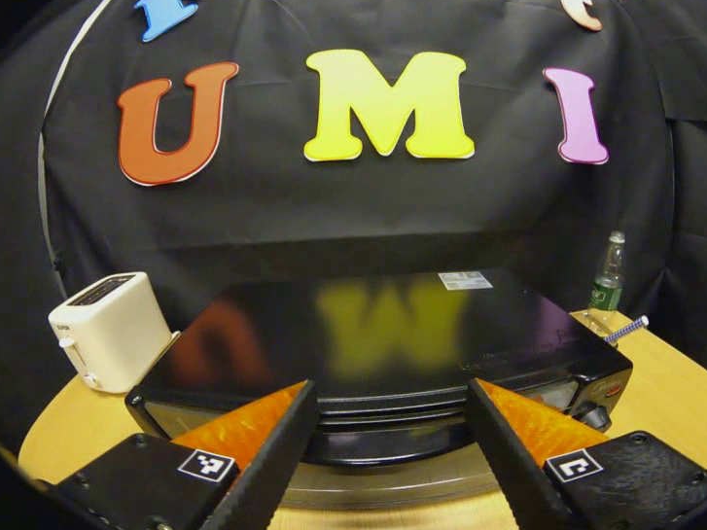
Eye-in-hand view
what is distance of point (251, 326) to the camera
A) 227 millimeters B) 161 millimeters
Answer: A) 227 millimeters
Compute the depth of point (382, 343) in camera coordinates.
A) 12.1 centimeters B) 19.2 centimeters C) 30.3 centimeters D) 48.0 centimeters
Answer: B) 19.2 centimeters
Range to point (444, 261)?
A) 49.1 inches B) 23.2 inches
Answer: B) 23.2 inches
